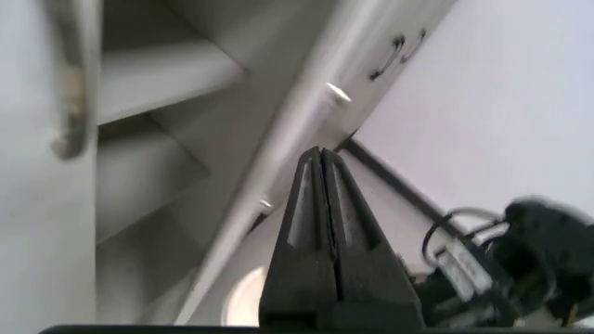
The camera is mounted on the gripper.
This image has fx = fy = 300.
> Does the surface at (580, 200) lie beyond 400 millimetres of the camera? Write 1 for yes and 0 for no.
1
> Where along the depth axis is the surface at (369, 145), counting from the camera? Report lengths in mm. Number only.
1071
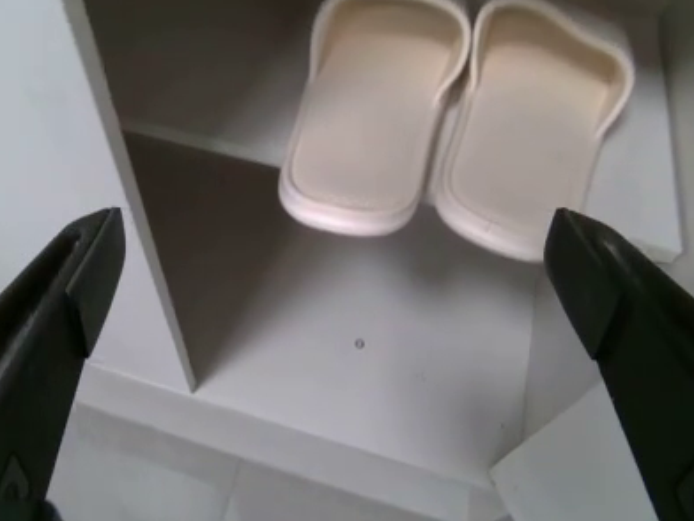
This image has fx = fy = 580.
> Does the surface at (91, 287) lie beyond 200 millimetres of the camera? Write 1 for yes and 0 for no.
0
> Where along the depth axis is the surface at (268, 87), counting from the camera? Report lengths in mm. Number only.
353
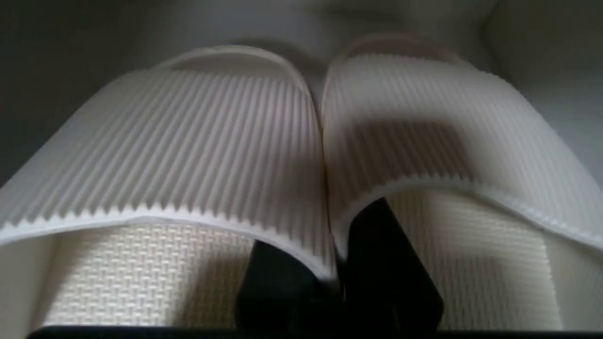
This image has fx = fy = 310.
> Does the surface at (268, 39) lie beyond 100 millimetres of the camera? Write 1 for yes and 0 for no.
1
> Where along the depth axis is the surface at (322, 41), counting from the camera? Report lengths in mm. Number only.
190
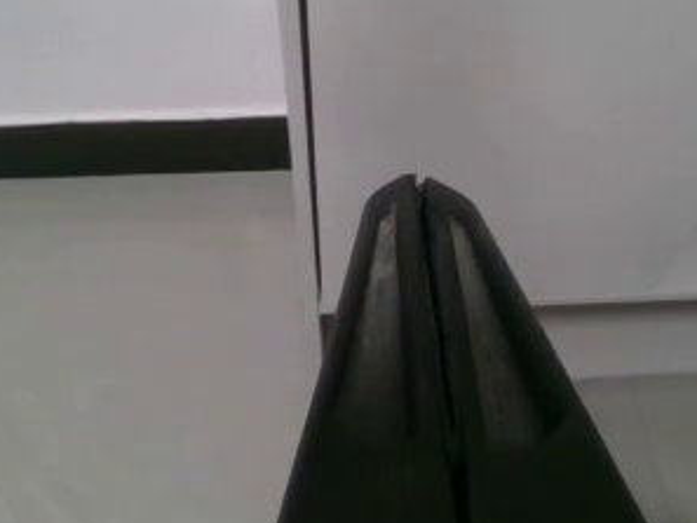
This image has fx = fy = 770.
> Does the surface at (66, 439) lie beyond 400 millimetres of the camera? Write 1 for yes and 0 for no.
1
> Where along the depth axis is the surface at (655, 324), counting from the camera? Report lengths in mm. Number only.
722
